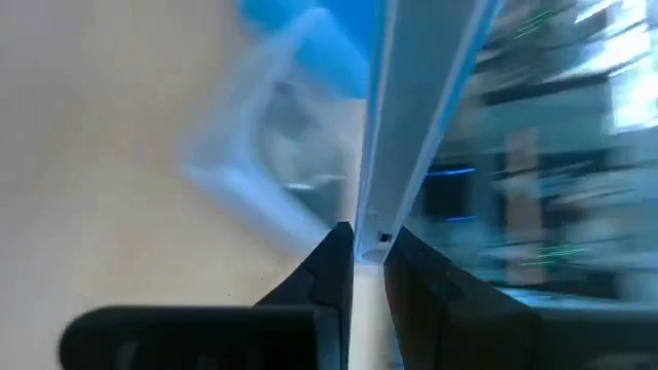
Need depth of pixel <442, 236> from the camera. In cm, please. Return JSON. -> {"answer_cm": 312.9}
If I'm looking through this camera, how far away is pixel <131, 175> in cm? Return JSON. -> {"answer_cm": 20.0}
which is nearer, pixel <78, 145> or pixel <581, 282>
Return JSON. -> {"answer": "pixel <78, 145>"}
